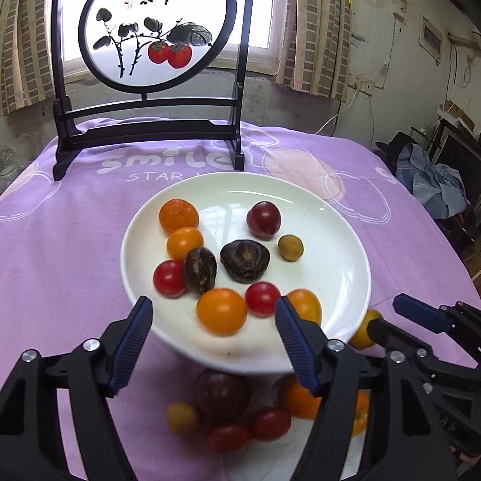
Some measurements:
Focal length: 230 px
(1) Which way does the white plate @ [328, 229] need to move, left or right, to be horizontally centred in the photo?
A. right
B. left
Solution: B
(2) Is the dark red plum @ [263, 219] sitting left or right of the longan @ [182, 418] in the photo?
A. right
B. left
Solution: A
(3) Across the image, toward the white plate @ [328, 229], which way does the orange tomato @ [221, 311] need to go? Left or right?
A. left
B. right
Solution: B
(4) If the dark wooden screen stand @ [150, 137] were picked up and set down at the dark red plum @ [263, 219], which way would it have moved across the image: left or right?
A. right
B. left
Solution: A
